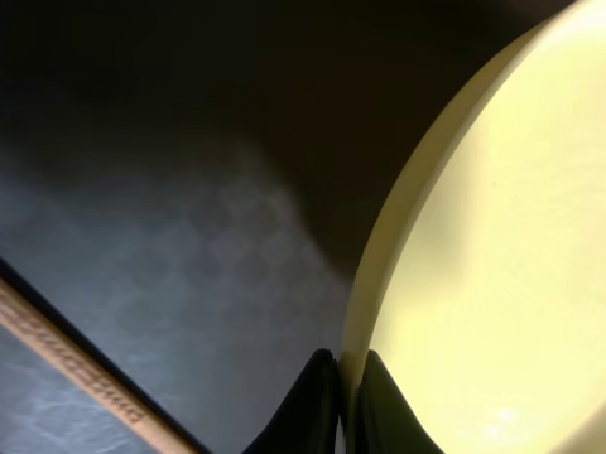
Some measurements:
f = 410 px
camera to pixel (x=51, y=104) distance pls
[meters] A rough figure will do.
The depth is 0.11 m.
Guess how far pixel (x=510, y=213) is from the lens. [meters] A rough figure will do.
It's about 0.11 m away.
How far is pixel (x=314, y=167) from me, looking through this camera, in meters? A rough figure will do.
About 0.15 m.
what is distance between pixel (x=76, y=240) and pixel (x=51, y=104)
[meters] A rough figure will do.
I get 0.04 m.
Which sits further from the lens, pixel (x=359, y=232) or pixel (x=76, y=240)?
Pixel (x=359, y=232), I'd say.
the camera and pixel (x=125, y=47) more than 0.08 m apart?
yes
